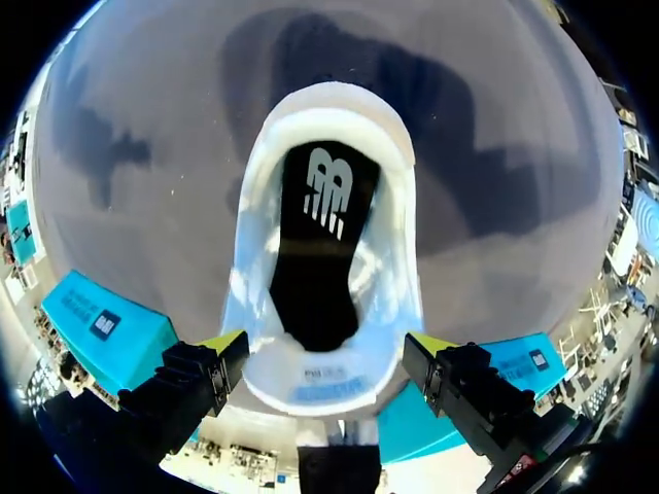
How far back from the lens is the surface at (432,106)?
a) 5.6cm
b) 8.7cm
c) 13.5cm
c
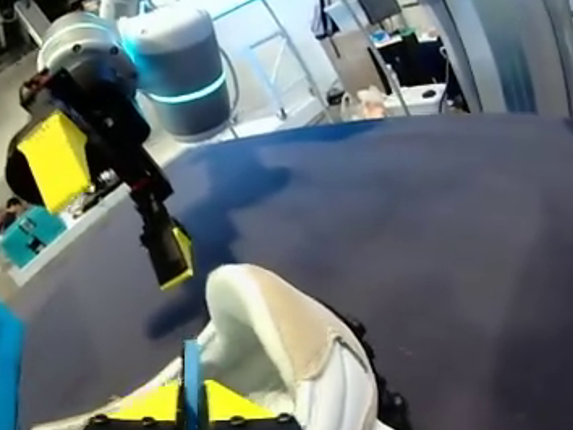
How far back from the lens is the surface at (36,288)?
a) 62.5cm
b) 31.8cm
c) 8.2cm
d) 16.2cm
a
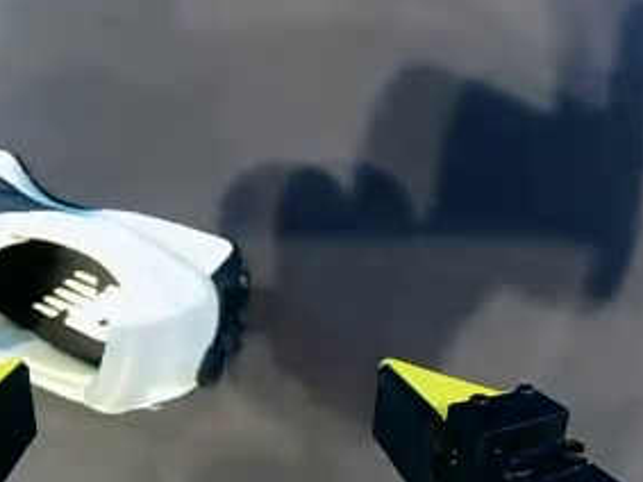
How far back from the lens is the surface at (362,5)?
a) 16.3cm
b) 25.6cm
b
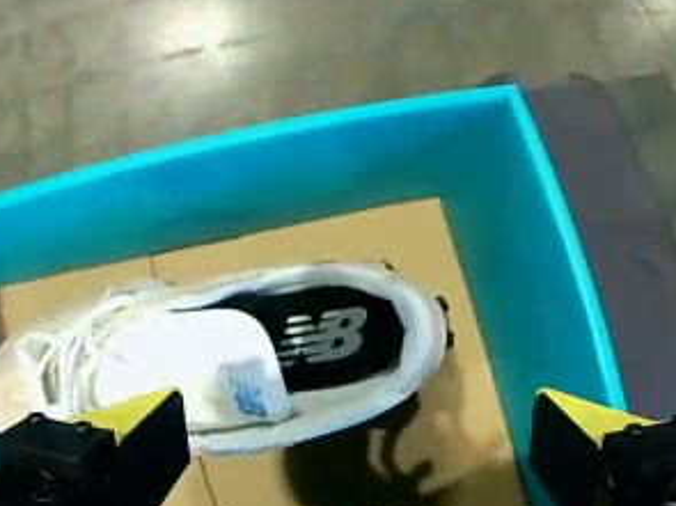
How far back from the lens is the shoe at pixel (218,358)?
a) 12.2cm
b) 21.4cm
b
